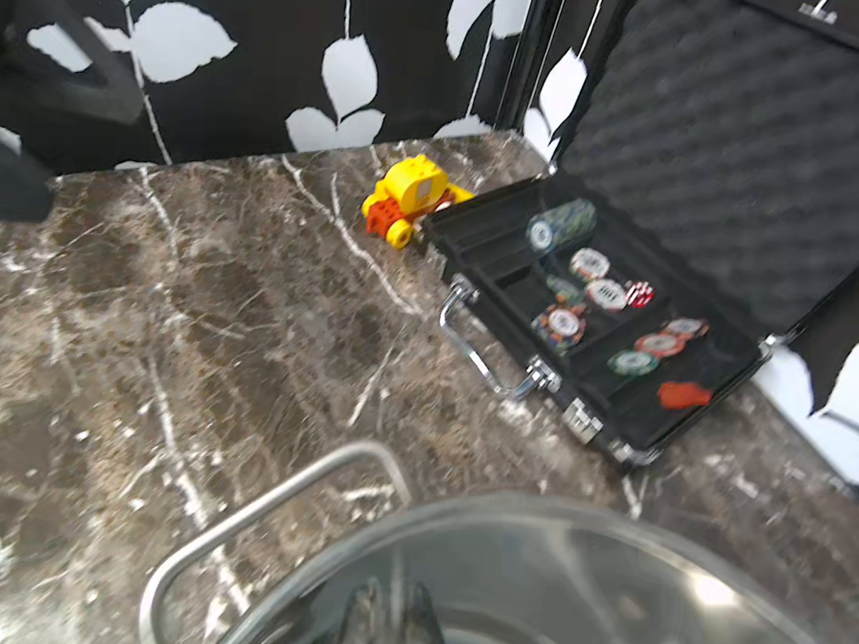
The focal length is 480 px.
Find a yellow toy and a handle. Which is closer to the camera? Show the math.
Yellow toy: pixel (414, 188), depth ≈ 48.5 cm
Handle: pixel (216, 536), depth ≈ 31.7 cm
Depths: 31.7 < 48.5
Closer: handle
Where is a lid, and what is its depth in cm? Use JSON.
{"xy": [768, 138], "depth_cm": 39.9}
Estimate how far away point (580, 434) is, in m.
0.385
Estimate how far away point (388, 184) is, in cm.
49.5
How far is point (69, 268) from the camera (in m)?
0.443
